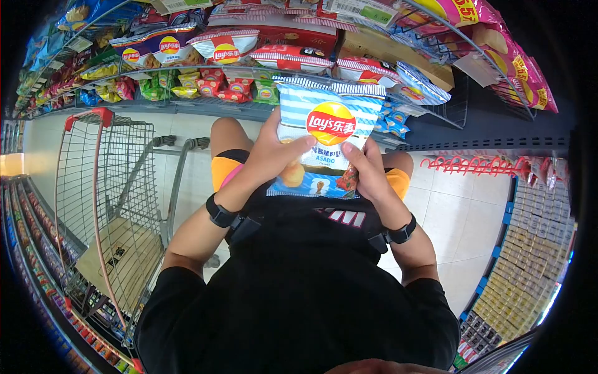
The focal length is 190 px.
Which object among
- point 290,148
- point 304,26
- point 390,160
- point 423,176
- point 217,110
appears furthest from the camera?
point 423,176

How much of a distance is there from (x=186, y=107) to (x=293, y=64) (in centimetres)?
69.6

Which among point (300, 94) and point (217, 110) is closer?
point (300, 94)

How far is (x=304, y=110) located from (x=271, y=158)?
0.083m

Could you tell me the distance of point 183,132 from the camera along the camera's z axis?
39.72 inches

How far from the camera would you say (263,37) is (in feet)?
1.449

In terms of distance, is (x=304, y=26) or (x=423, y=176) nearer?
(x=304, y=26)

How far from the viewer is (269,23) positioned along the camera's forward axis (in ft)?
1.303

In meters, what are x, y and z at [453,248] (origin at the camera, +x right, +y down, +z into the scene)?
(1.210, 0.549, 0.948)

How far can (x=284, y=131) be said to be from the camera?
274mm

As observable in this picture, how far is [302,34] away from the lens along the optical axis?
1.320 ft

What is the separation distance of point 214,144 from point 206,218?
282 mm

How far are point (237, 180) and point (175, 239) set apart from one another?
166 mm

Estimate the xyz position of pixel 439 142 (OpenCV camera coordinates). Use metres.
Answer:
(0.565, -0.120, 0.556)

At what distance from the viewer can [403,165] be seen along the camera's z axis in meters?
0.526

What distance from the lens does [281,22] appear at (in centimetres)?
39.7

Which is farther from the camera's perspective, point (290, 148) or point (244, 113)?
point (244, 113)

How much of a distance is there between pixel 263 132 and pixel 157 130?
1044 mm

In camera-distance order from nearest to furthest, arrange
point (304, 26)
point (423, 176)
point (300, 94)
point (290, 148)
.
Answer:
point (300, 94)
point (290, 148)
point (304, 26)
point (423, 176)

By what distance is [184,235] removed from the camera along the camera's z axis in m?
0.287

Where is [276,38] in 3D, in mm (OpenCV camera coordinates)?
(-37, -383, 440)

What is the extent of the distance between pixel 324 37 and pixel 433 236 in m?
1.338

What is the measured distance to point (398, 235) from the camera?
1.024 feet
